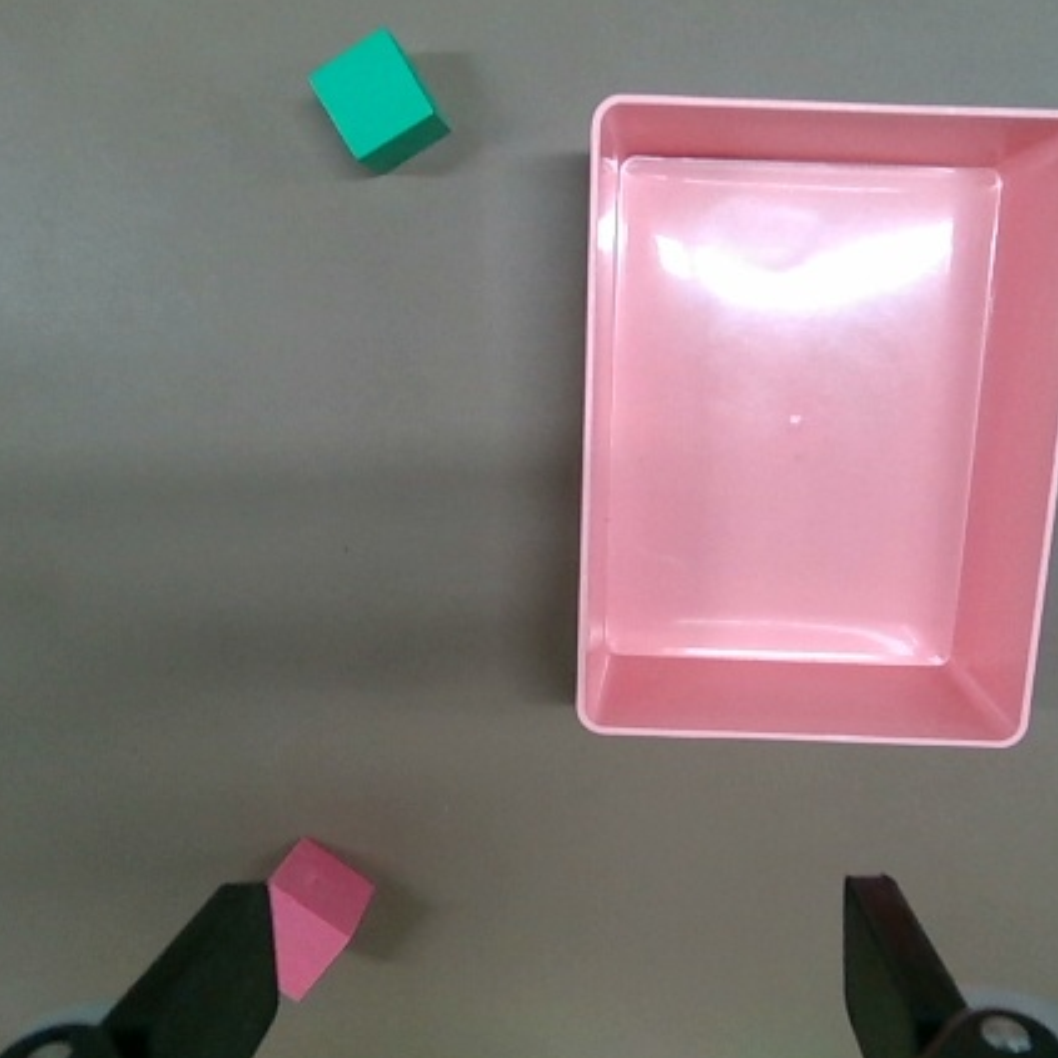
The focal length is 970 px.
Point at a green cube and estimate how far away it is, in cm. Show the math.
Location: (376, 98)
Edge pixels: (339, 127), (420, 78)
Apparent size = √((420 - 339)² + (127 - 78)²) = 95 px
Real size ≈ 4.9 cm
Depth = focal length · real size / apparent size = 970 · 4.9 / 95 = 50.0 cm
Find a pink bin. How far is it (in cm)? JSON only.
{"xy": [836, 286], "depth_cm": 56.2}
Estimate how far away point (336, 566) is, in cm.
60.4
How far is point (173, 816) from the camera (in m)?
0.643
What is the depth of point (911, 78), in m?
0.536
